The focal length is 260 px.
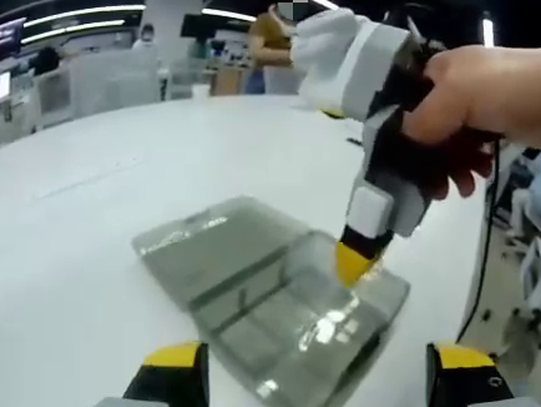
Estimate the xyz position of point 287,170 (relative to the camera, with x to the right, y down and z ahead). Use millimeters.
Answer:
(32, -65, 518)

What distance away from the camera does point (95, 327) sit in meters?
0.186

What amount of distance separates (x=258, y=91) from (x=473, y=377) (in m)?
1.693

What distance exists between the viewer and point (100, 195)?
371 mm

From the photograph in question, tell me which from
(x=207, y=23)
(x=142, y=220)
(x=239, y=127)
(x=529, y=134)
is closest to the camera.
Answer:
(x=529, y=134)

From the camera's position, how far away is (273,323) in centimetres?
22.2

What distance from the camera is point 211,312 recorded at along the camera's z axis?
197 millimetres

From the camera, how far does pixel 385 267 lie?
304 millimetres

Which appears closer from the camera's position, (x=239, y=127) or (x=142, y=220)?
(x=142, y=220)

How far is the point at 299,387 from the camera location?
16.9cm

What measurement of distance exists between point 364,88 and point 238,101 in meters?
1.081

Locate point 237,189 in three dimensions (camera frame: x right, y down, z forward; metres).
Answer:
(-0.053, -0.024, 0.427)

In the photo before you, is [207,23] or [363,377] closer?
[363,377]

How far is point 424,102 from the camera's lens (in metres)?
0.114

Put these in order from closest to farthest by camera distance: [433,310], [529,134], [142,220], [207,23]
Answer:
[529,134]
[433,310]
[142,220]
[207,23]

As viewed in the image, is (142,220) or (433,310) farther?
(142,220)

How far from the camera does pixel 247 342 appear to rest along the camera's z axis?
0.202 meters

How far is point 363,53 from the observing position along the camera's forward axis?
0.397 feet

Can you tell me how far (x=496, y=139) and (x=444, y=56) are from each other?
0.208ft

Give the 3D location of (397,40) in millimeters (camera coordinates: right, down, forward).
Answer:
(62, -90, 111)

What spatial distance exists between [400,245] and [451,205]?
284 mm

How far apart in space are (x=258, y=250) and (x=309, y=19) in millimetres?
233

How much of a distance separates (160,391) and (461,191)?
0.204m
